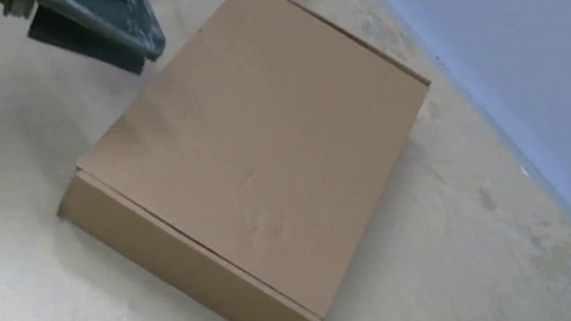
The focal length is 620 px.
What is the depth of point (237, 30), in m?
0.490
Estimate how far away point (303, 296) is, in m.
0.388
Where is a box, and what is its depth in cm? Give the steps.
Position in the image: (227, 187)
Edges: (146, 88), (366, 224)
Size in pixels = √((366 − 146)² + (224 − 88)²) = 259 px
Real size ≈ 18.0 cm
Distance from the camera = focal length × real size ÷ size in pixels = 620 × 18.0 ÷ 259 = 43.1 cm
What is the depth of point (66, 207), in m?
0.421
